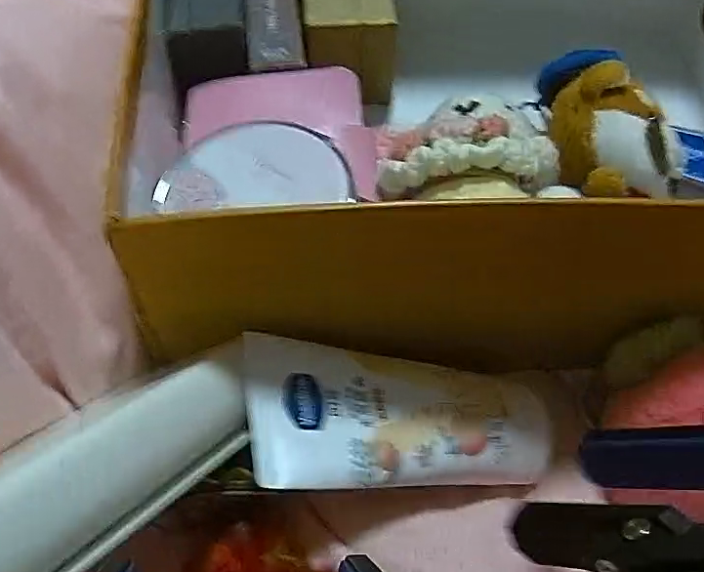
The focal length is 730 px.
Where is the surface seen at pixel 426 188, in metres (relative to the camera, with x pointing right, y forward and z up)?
(0.027, 0.263, 0.035)

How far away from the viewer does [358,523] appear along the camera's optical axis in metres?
0.242

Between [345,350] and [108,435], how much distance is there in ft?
0.311

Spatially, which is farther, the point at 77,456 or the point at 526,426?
the point at 526,426

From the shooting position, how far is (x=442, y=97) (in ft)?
1.229

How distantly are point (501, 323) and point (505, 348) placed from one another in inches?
0.75

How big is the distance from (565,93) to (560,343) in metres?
0.111

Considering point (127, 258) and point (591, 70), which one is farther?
point (591, 70)

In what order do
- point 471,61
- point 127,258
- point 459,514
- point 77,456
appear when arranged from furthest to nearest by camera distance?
point 471,61, point 459,514, point 127,258, point 77,456

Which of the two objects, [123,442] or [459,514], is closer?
[123,442]

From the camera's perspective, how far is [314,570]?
9.01 inches

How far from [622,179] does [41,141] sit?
0.221 metres

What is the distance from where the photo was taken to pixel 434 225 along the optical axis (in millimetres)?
210

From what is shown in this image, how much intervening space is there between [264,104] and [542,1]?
0.644 feet

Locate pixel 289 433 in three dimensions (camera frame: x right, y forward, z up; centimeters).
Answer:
(-1.9, 22.1, -4.5)

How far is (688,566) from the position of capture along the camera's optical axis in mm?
129

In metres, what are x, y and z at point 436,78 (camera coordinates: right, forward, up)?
(0.047, 0.382, 0.112)

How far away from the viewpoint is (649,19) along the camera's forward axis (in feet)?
1.294

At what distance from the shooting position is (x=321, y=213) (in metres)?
0.201

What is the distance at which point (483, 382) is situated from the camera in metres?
0.264

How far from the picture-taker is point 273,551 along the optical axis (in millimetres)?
230

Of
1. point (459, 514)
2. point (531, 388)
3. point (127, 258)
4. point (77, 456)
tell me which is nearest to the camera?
point (77, 456)

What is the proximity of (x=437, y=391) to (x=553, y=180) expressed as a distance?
0.327 feet
